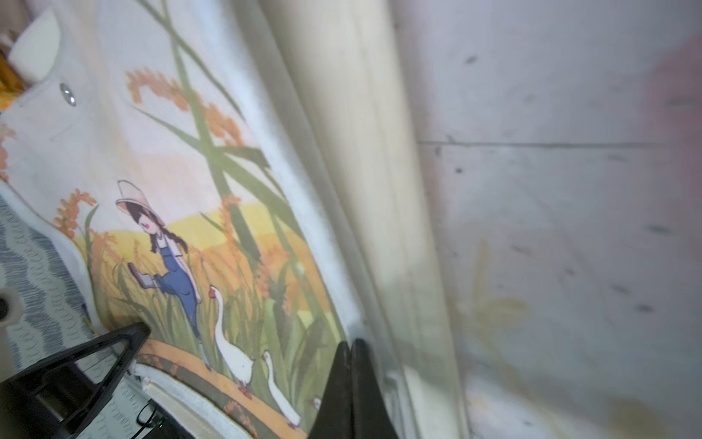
(1) Pixel (348, 328) further away than the bag @ (171, 228)?
Solution: No.
(2) What distance is pixel (148, 143) from the camera at?
Solution: Around 113 millimetres.
(3) Pixel (427, 283) is how far from the camera?
Solution: Around 80 millimetres.
(4) Give the depth of pixel (116, 363) relative to the camera.
Solution: Around 224 millimetres.
(5) pixel (442, 248) vs pixel (112, 182), which is further away
Solution: Pixel (112, 182).
(6) From where this photo was taken, how far away is pixel (351, 387)?
Solution: Around 71 millimetres.
